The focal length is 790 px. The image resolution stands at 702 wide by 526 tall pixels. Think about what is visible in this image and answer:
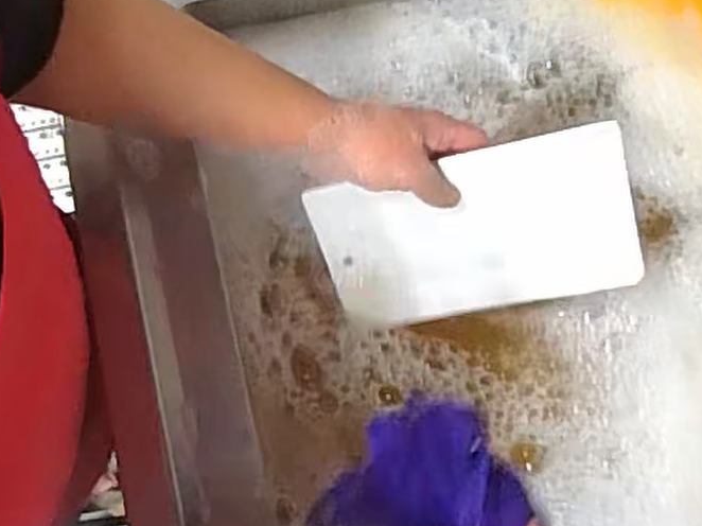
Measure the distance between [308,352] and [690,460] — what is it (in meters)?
0.29

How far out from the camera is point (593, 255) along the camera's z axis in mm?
587

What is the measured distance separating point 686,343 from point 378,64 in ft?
1.06

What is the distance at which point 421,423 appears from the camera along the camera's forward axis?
1.524 feet

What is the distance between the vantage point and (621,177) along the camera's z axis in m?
0.55

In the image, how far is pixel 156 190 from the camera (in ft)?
1.75

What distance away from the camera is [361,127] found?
0.50 m

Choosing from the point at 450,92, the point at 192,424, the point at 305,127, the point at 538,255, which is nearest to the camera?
the point at 305,127

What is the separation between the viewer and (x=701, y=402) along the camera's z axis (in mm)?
641

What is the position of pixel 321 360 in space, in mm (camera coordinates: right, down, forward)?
(-25, 74, 619)

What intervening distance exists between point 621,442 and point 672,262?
5.77 inches

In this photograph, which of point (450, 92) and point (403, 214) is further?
point (450, 92)

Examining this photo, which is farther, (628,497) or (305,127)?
(628,497)

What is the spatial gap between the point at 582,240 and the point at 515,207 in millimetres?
53

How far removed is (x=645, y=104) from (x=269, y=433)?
1.325ft

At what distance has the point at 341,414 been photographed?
615 millimetres

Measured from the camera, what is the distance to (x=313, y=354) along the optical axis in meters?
0.62

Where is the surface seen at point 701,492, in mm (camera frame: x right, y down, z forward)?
(249, 163, 622)

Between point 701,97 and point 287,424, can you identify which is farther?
point 701,97

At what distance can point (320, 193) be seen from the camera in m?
0.56

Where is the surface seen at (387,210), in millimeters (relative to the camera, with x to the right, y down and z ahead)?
(25, -39, 578)

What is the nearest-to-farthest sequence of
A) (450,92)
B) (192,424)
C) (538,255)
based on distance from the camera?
(192,424) → (538,255) → (450,92)

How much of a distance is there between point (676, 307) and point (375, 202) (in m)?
0.26
